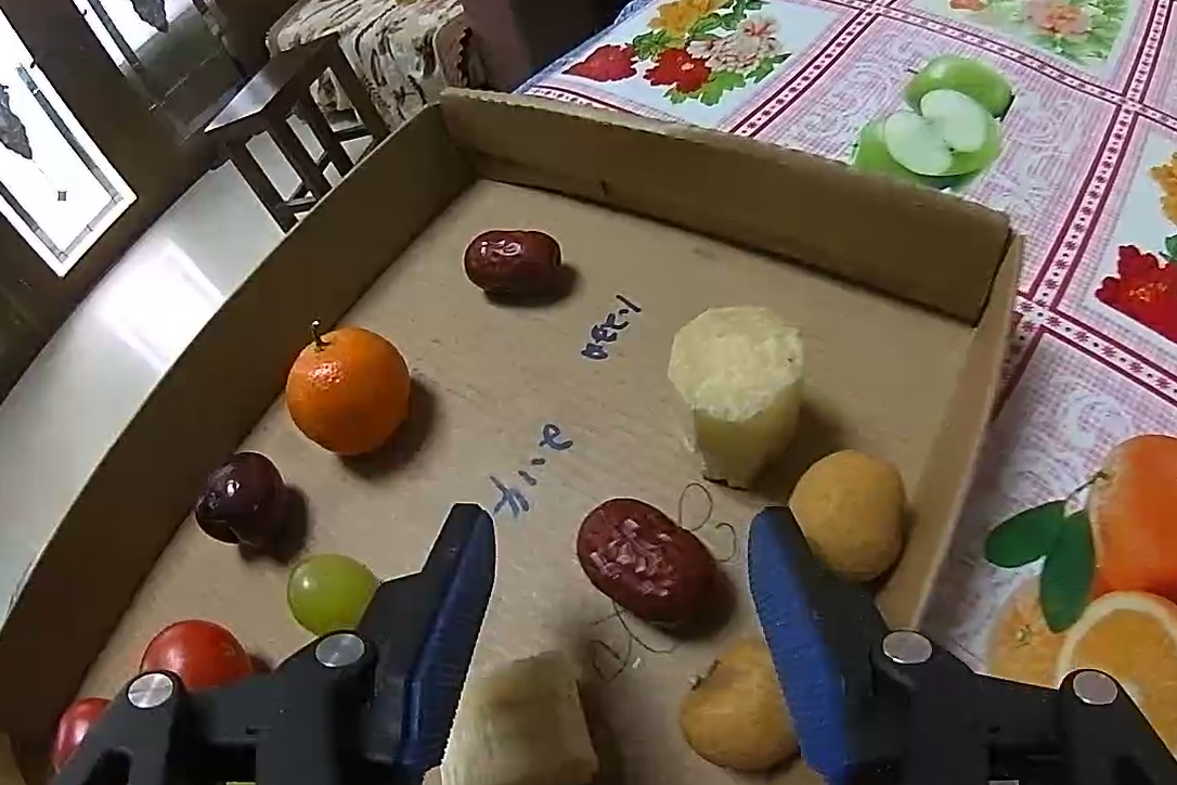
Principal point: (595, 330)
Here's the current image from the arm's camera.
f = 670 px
I need the 3D location of the dark red date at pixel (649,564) in the camera's coordinate frame (x right, y down, z forward). What is it in centimeters?
Answer: [0.7, 4.3, 13.0]
xyz of the tangerine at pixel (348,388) relative to the camera, in centimeters, axes x right, y down, z forward.
Answer: [-7.1, 1.0, 16.8]
